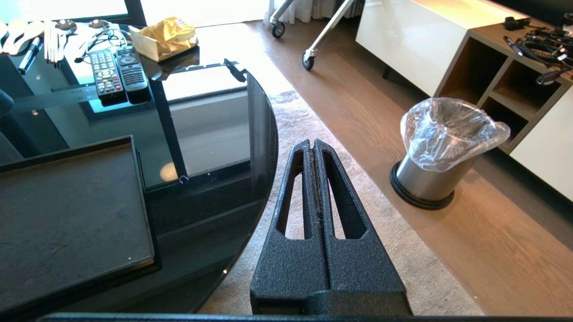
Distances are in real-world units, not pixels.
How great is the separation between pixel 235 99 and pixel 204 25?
5.237ft

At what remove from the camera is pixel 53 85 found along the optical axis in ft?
2.018

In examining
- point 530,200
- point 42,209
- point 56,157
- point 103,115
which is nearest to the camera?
point 42,209

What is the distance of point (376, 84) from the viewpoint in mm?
1574

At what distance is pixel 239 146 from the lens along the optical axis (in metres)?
0.519

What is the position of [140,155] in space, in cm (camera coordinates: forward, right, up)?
(49.2, -24.8, 2.0)

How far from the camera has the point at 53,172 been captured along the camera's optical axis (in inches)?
17.81

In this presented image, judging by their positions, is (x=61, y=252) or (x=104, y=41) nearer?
(x=61, y=252)

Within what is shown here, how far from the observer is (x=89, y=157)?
1.570 feet

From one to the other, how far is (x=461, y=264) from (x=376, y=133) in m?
0.617

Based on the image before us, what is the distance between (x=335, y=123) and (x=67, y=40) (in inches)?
38.62

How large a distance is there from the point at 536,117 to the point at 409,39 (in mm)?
632

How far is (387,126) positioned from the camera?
1332 millimetres

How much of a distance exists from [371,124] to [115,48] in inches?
40.41

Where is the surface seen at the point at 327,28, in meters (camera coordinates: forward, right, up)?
(1.508, 0.214, 0.723)

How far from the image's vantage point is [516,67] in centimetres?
100.8

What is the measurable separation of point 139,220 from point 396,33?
1434mm

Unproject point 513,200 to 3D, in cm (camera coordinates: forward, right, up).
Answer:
(107.7, 84.9, -12.1)

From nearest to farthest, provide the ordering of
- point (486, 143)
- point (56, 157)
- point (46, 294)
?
point (46, 294)
point (56, 157)
point (486, 143)

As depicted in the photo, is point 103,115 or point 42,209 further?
point 103,115

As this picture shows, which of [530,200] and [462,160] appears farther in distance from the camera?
[530,200]

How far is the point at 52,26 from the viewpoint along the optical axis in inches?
31.25

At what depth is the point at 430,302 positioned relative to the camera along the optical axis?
0.798m
